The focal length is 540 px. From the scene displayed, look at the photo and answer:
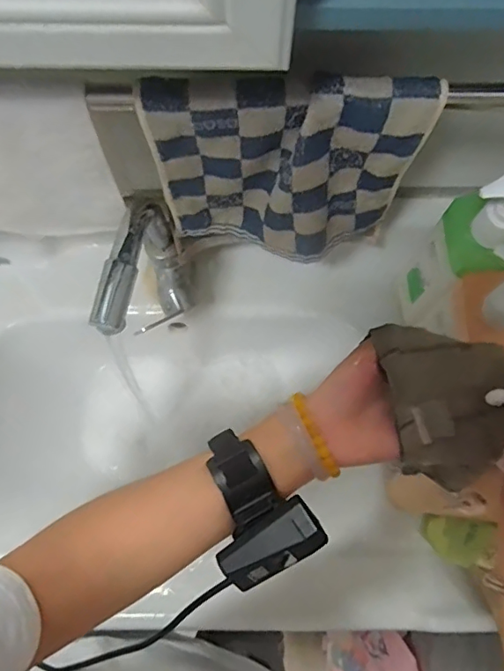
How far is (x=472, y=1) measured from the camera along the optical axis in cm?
26.9

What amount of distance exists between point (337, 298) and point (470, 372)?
302 mm

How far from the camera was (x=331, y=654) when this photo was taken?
1.237 meters

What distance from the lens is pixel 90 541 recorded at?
0.340 meters

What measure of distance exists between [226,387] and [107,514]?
17.91 inches

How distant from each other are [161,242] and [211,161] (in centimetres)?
15.5

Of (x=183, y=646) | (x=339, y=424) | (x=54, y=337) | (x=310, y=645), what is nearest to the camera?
(x=339, y=424)

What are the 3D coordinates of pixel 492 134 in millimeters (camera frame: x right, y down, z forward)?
(248, -207, 555)

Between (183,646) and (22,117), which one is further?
(183,646)

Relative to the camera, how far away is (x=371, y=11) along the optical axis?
0.886ft

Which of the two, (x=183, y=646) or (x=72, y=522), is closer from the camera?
(x=72, y=522)

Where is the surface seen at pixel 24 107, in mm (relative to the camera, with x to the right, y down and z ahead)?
(-155, -155, 367)

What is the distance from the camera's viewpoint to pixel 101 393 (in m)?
0.744

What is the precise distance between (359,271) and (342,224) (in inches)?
7.10

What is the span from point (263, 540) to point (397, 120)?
0.296m

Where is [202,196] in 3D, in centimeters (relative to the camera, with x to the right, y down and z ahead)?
(-4.4, -12.4, 48.2)

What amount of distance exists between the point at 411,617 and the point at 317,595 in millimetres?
99

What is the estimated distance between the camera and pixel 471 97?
14.03 inches

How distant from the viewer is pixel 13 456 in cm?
68.6

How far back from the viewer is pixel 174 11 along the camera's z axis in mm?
245

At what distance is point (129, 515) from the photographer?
354mm

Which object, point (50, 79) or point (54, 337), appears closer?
point (50, 79)

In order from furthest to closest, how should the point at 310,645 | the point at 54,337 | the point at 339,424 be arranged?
the point at 310,645
the point at 54,337
the point at 339,424
